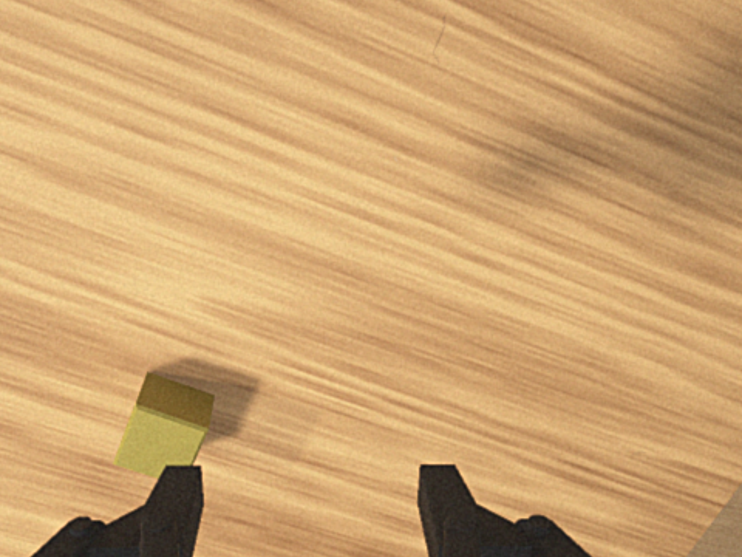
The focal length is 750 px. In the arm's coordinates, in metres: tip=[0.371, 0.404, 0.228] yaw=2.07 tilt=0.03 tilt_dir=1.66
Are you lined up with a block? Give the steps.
Block: pixel (164, 426)
Going straight down, the gripper lands at: (299, 283)
Error right in the image ≈ -0.052 m
Error up in the image ≈ -0.046 m
Image right, in the arm's axes = (cos(yaw), sin(yaw)) = (cos(2.07), sin(2.07)) = (-0.479, 0.878)
Image up, in the arm's axes = (-sin(yaw), cos(yaw)) = (-0.878, -0.479)
Move = error right × image right + error up × image up = -0.052 × (-0.479, 0.878) + (-0.046) × (-0.878, -0.479) = (0.065, -0.024) m
New position = tip + move = (0.371, 0.404) + (0.065, -0.024) = (0.436, 0.380) m
Length of the move = √(0.065² + (-0.024)²) = 0.069 m
Lined up (within 0.02 m)? 0.069 ≥ 0.02, so no
